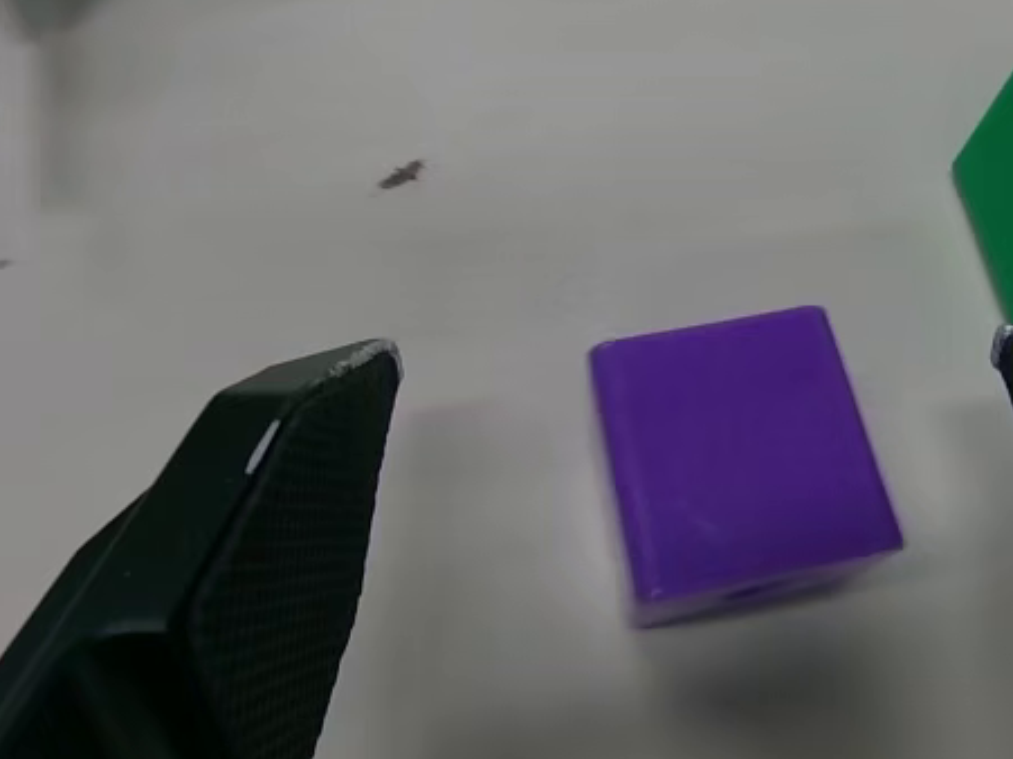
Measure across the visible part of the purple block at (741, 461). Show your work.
Physical size: about 3.0 cm
Endpoints: (611, 488), (868, 436)
Size in pixels = sqrt((868 - 611)^2 + (488 - 436)^2) = 262 px
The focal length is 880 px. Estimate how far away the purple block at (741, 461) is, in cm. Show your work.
Distance from the camera = focal length * physical size / size in pixels = 880 * 3.0 / 262 = 10.1 cm
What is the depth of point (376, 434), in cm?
9.4
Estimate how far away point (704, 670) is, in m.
0.113
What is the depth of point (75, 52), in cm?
15.6
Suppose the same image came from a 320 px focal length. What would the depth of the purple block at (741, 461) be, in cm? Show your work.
Distance from the camera = focal length * physical size / size in pixels = 320 * 3.0 / 262 = 3.7 cm
